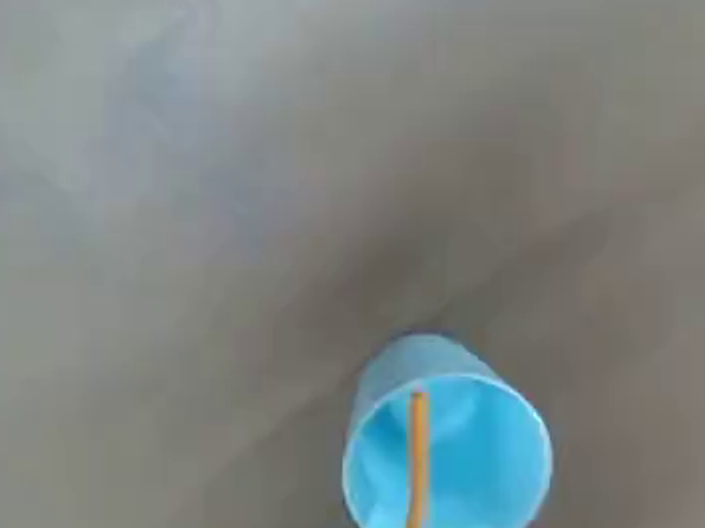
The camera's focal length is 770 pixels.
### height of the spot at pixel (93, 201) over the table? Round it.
0 centimeters

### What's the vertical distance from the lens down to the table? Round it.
32 centimeters

